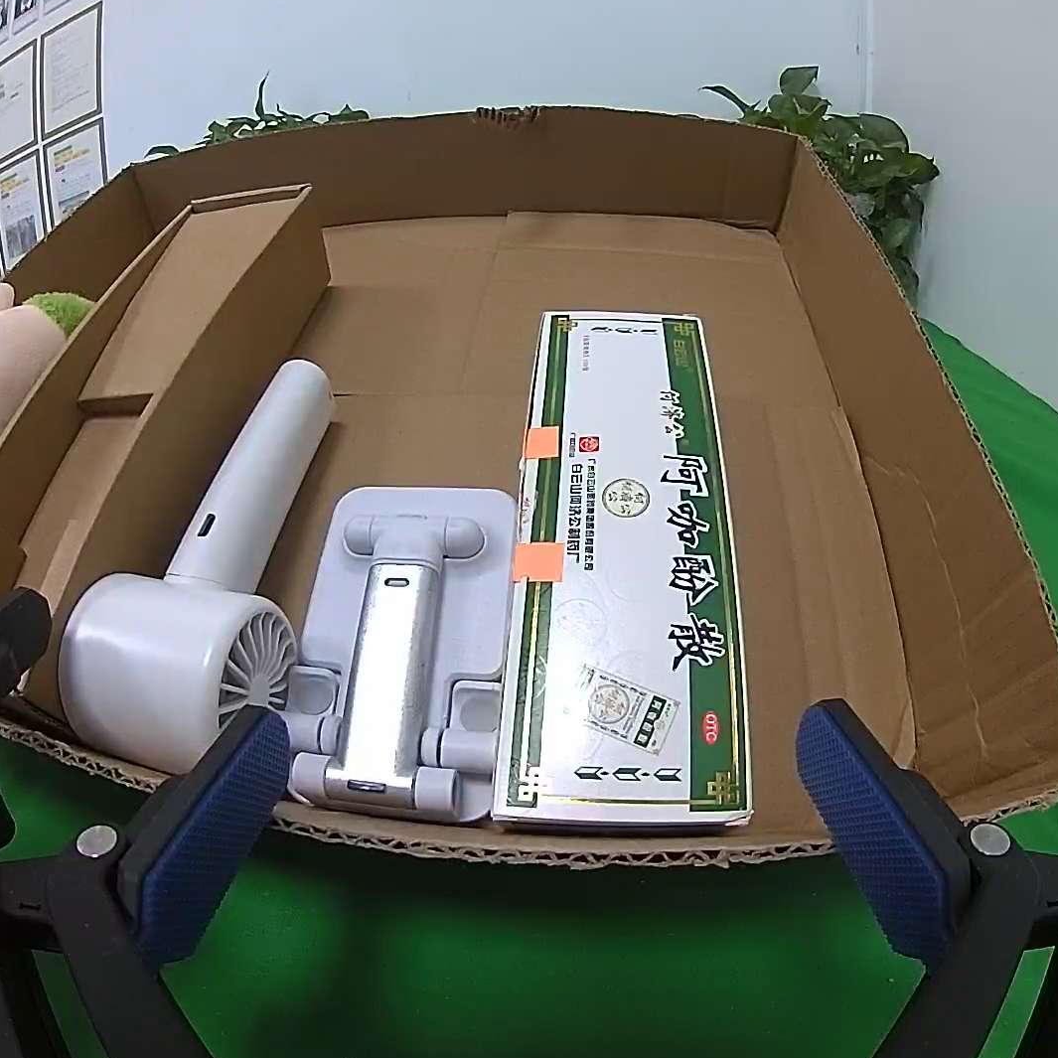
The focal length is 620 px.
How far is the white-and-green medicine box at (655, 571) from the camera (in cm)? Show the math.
Actual size ~ 6.5 cm
Opposite edges: (515, 568), (736, 574)
Size in the image = sqrt((736 - 515)**2 + (574 - 568)**2) = 221 px
Depth = focal length * actual size / size in the image = 620 * 6.5 / 221 = 18.2 cm
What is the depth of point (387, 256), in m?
0.355
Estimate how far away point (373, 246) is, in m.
0.363
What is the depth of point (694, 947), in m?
0.152
